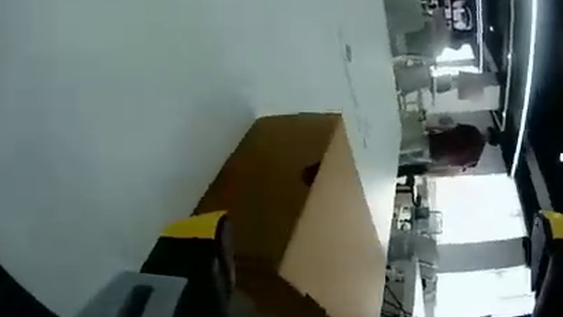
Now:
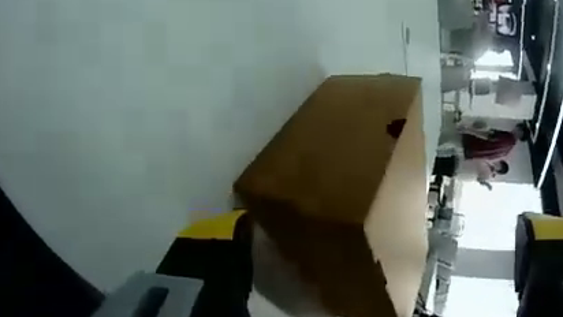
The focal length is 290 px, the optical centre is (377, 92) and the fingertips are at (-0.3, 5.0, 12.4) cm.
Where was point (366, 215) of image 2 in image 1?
[281, 262]
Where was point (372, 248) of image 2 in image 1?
[296, 285]
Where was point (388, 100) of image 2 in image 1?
[306, 142]
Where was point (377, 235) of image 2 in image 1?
[300, 273]
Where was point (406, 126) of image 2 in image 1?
[323, 168]
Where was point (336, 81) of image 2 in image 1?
[262, 123]
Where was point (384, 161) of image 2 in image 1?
[298, 210]
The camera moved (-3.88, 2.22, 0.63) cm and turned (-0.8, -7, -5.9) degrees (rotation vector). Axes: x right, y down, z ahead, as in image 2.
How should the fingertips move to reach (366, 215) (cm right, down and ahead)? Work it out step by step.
Match in image 1: (281, 262)
Lens distortion: too large to triangulate
Depth ≈ 13.9 cm
Right of the camera ≈ -0.6 cm
Down from the camera ≈ 6.3 cm
From the fingertips = (right, down, depth) - fingertips = (-0.6, 6.3, 13.9) - (-0.3, 5.0, 12.4) = (-0.3, 1.3, 1.5) cm
Between the fingers? maybe
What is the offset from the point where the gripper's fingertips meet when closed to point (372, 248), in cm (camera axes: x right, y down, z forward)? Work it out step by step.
Match in image 1: (296, 285)
Lens distortion: too large to triangulate
Depth ≈ 14.6 cm
Right of the camera ≈ -0.3 cm
Down from the camera ≈ 8.8 cm
From the fingertips = (right, down, depth) - fingertips = (-0.3, 8.8, 14.6) - (-0.3, 5.0, 12.4) = (0.0, 3.8, 2.2) cm
Between the fingers? no
